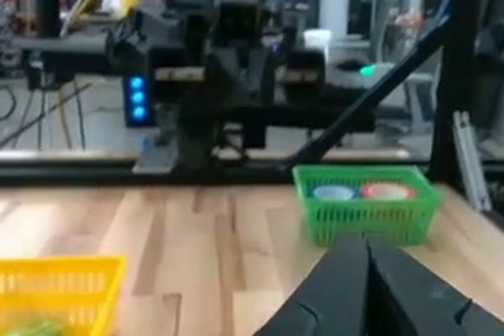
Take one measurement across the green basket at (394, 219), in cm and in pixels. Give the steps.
True size ~ 14.4 cm
Edge pixels: (303, 205), (435, 205)
Size in the image = 435 - 303 = 132 px
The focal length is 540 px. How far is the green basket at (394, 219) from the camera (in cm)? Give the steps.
Distance from the camera = focal length * true size / size in the image = 540 * 14.4 / 132 = 58.9 cm
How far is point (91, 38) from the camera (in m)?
1.039
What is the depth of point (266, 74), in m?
0.579
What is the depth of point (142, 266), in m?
0.516
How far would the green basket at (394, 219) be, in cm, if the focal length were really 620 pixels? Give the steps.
Distance from the camera = focal length * true size / size in the image = 620 * 14.4 / 132 = 67.6 cm
